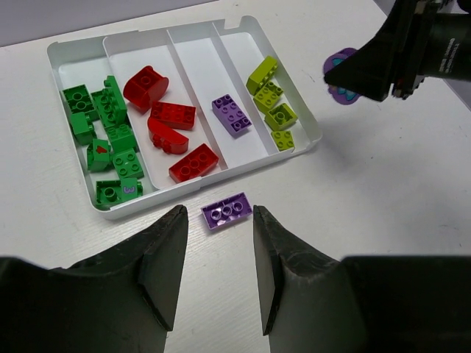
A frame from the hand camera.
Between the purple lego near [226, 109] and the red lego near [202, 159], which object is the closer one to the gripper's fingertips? red lego
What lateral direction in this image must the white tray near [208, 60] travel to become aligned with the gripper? right
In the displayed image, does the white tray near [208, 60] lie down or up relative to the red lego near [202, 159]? up
